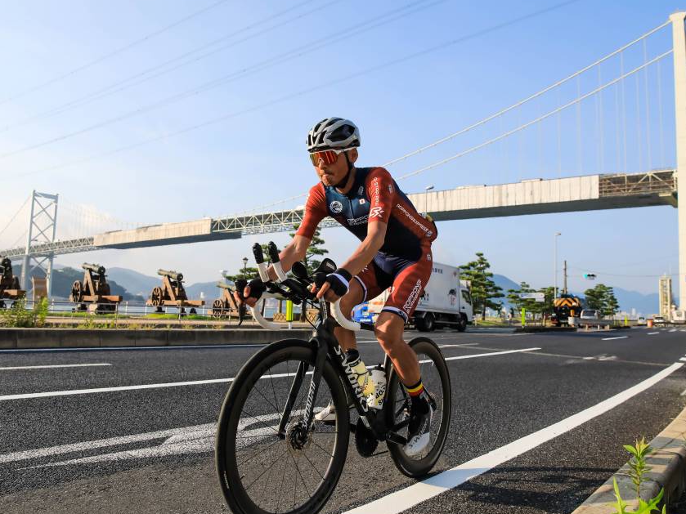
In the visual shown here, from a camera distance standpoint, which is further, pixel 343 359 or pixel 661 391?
pixel 661 391

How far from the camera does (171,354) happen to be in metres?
9.09

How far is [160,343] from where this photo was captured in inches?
465

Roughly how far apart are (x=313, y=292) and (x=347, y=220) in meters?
0.74

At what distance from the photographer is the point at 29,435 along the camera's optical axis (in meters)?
3.54

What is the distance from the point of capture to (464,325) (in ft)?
89.8

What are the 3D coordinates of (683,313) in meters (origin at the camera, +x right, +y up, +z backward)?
(34.00, -5.64, -55.30)

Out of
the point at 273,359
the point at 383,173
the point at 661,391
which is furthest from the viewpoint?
the point at 661,391

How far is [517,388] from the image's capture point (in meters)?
6.72

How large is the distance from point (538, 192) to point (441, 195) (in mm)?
12616

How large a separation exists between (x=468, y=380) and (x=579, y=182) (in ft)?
217

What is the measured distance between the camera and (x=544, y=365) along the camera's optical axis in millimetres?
9677

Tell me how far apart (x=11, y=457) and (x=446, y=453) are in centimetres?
263

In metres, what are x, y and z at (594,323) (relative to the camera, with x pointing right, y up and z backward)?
(22.45, -5.90, -49.23)

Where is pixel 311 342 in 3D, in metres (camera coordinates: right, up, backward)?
(-0.15, -0.39, -2.50)

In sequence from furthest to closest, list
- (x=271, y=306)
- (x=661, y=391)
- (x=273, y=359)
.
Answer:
1. (x=661, y=391)
2. (x=271, y=306)
3. (x=273, y=359)

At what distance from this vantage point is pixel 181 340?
12.4m

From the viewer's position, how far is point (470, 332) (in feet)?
81.9

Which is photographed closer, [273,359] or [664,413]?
[273,359]

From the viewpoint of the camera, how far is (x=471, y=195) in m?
73.2

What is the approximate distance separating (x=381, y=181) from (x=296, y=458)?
143 cm

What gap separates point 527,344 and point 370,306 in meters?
6.45

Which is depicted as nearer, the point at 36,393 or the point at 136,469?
the point at 136,469
